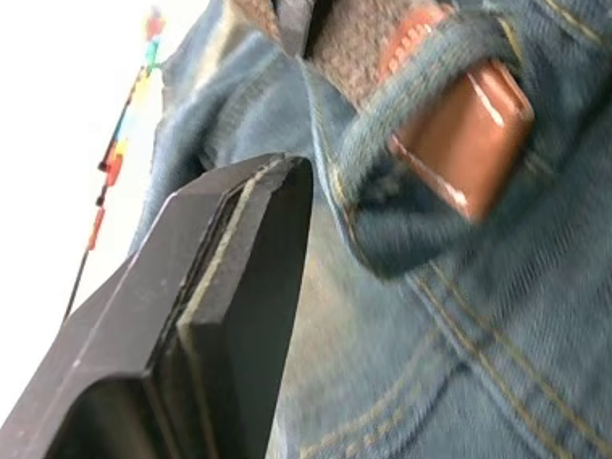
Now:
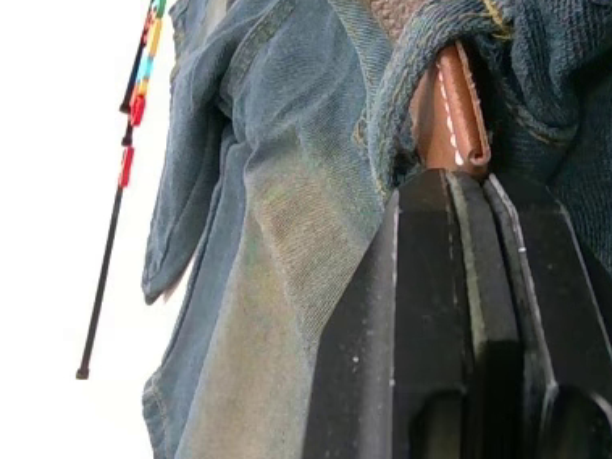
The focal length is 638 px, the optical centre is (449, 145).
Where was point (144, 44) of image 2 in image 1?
[129, 102]
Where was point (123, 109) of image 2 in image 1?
[102, 167]
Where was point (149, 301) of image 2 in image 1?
hidden
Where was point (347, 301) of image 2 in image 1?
on the gripper
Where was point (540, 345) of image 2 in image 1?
on the gripper
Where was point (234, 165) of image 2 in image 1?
hidden
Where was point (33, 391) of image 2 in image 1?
out of view
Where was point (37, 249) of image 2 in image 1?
out of view
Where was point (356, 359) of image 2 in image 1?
on the gripper
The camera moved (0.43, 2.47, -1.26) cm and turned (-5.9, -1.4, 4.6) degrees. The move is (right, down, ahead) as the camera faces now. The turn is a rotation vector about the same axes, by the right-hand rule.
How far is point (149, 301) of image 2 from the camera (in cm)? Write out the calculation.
Same point in image 1: hidden, so can't triangulate
Depth by eye ≈ 40.3 cm
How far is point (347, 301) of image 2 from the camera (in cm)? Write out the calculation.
Same point in image 1: it moves with the camera, so can't triangulate
Depth by eye ≈ 6.5 cm
